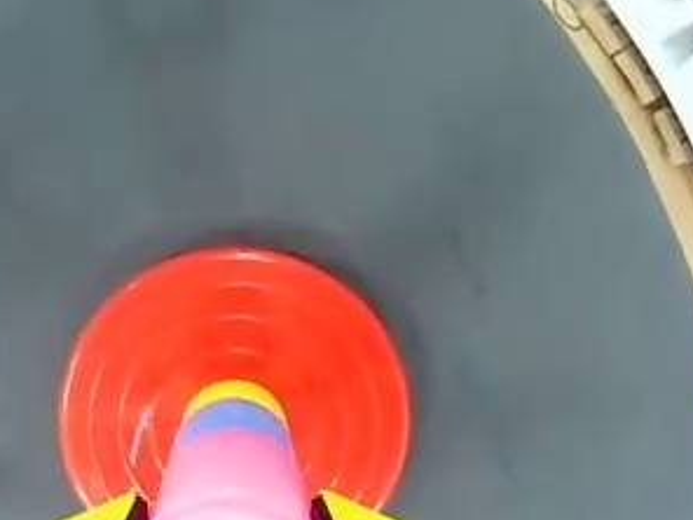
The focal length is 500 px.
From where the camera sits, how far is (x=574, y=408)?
270 mm

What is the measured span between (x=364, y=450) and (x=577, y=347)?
0.15 metres

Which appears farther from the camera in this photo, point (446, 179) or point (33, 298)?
point (446, 179)

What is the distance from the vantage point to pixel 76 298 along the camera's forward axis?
22.1cm

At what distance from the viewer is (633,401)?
28.1 centimetres

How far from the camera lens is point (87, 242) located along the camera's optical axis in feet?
0.74

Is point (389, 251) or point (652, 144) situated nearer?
point (389, 251)

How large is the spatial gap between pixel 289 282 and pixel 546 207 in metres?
0.17

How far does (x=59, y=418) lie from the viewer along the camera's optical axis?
192 mm

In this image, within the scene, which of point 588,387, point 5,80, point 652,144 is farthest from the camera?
point 652,144

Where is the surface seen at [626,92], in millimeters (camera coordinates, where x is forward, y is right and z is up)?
(1285, 875, 526)

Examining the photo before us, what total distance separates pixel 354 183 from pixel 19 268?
0.18 m

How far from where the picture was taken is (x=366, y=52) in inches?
10.84

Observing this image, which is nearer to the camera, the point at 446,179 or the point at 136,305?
the point at 136,305

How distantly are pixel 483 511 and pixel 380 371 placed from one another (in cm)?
11.3

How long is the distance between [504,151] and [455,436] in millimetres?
166

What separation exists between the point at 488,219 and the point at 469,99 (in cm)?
7.4

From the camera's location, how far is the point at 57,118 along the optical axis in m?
0.23

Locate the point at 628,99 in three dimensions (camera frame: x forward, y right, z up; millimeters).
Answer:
(1282, 878, 503)

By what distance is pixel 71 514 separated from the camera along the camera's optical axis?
0.663 feet

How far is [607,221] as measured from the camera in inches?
11.60

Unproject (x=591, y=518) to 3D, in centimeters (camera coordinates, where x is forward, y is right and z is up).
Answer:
(26.3, 16.9, -15.7)

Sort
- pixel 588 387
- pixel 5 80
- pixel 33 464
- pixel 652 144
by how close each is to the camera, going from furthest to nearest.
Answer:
1. pixel 652 144
2. pixel 588 387
3. pixel 5 80
4. pixel 33 464
